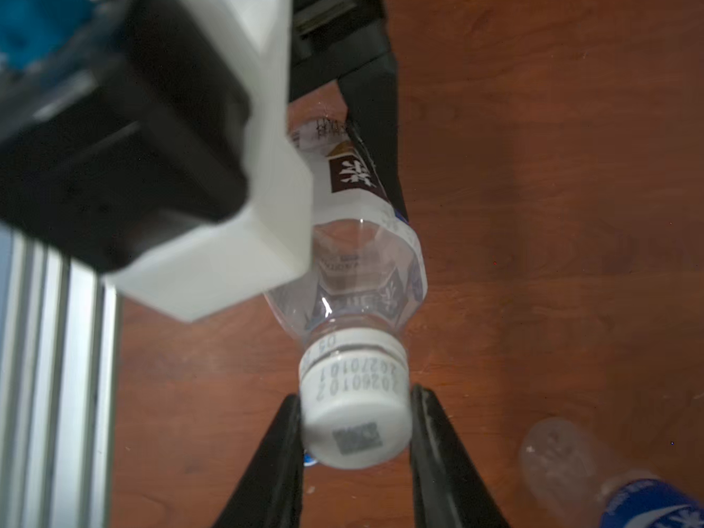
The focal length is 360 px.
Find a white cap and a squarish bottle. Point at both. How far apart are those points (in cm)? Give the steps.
White cap: at (355, 371), depth ≈ 8.5 cm
Squarish bottle: at (348, 305), depth ≈ 9.9 cm
Gap in the image plane ≈ 1.2 cm
Depth gap = 9.9 − 8.5 = 1.4 cm
Distance = √(gap in the image plane² + depth gap²) = √(1.2² + 1.4²) = 1.8 cm
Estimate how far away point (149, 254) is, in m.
0.049
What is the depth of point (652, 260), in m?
0.335
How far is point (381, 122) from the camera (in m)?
0.120
